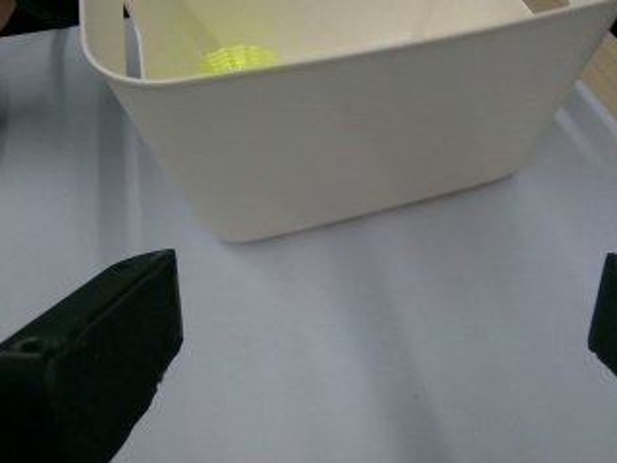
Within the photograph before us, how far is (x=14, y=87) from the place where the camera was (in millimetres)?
384

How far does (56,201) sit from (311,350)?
21.9 cm

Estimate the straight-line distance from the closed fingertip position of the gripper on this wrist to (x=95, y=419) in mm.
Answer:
73

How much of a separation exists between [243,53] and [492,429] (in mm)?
288

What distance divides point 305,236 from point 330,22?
0.615ft

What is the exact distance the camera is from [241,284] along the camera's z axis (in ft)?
0.915

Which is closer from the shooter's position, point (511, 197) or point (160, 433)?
point (160, 433)

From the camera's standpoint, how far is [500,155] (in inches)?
10.49

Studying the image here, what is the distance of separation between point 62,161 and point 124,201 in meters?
0.069

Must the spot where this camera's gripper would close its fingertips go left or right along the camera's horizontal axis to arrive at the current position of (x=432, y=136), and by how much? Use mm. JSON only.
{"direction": "right", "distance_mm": 51}

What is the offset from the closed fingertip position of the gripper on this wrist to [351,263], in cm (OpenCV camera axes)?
(1.2, 1.5, 17.0)

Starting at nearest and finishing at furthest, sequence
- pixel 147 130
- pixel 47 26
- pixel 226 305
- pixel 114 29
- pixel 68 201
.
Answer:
pixel 147 130 → pixel 114 29 → pixel 226 305 → pixel 68 201 → pixel 47 26

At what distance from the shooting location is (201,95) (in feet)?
0.550

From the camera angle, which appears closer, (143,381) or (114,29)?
(143,381)

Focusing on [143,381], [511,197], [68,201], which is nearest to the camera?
[143,381]

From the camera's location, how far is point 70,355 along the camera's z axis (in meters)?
0.055

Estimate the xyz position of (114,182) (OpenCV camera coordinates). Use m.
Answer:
(-0.145, -0.037, 0.328)

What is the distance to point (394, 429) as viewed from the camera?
228mm

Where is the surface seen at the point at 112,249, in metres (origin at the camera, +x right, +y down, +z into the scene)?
(-0.134, 0.013, 0.299)

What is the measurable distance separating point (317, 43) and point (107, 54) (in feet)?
0.692

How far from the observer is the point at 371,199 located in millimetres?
272

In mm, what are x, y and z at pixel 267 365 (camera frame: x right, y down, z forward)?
(-24, 80, 251)

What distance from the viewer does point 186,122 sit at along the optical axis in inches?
7.12

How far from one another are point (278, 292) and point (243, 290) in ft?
0.074

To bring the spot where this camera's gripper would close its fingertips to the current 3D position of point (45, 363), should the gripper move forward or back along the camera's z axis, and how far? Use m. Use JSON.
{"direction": "back", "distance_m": 0.059}

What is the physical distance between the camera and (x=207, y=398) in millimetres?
245
